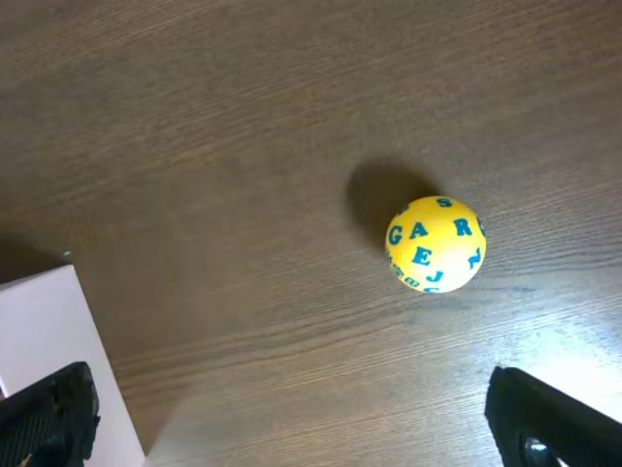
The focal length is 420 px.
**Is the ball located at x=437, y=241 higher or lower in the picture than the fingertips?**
The ball located at x=437, y=241 is higher in the picture.

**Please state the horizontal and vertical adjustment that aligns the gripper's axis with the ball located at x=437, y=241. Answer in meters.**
Move the gripper 0.086 m right and 0.043 m down.

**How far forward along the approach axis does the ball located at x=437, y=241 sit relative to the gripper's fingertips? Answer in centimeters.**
16.4 cm forward.

